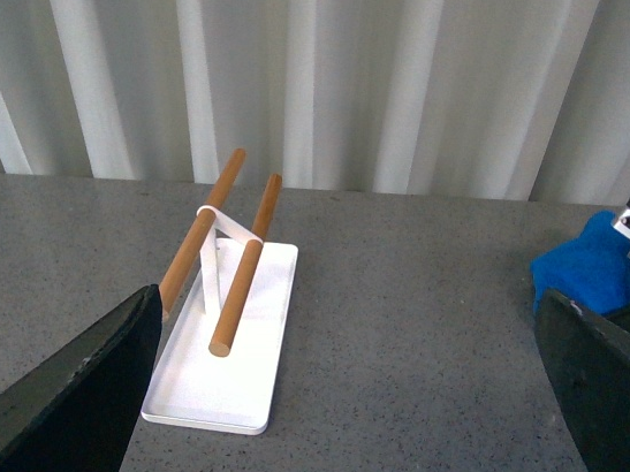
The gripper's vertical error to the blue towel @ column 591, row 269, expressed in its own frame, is 0.195 m down.
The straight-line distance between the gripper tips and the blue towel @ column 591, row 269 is 0.420 m.
